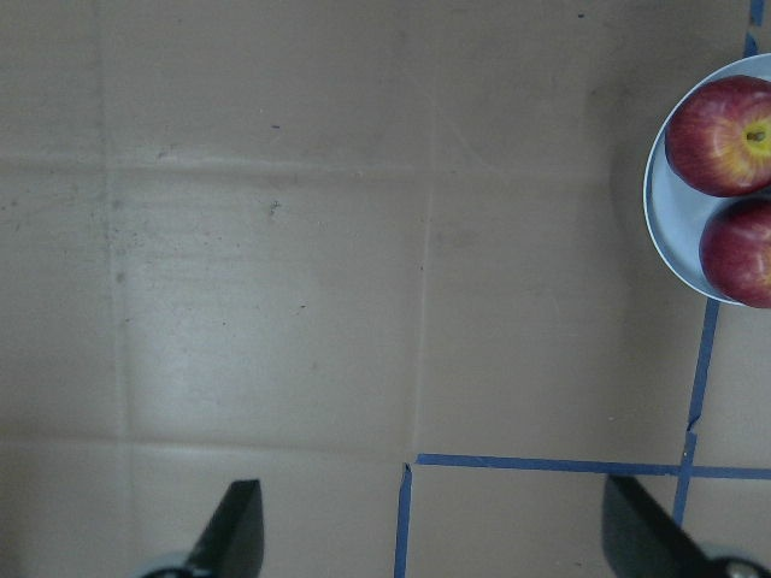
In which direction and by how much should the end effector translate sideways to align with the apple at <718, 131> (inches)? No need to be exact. Right: 8 inches
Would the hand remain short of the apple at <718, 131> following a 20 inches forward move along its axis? No
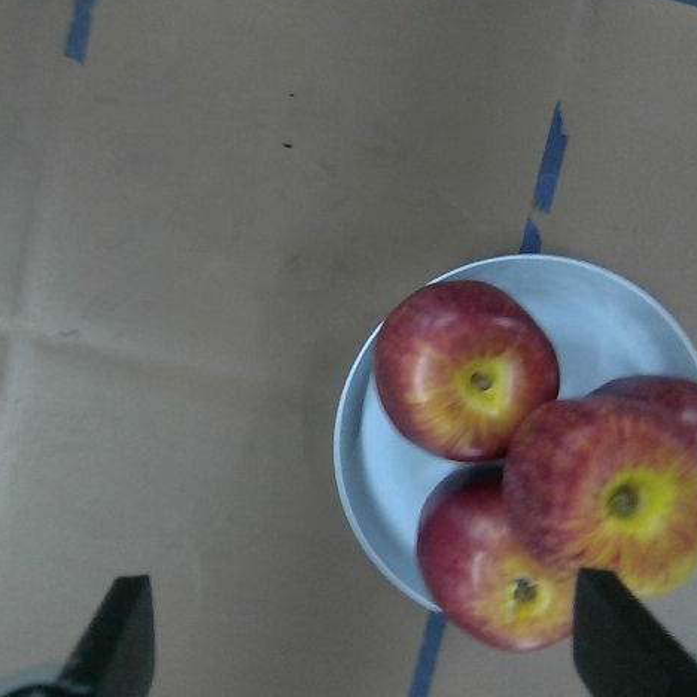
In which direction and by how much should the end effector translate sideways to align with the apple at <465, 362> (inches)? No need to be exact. Right: 2 inches
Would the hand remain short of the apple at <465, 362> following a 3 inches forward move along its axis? Yes
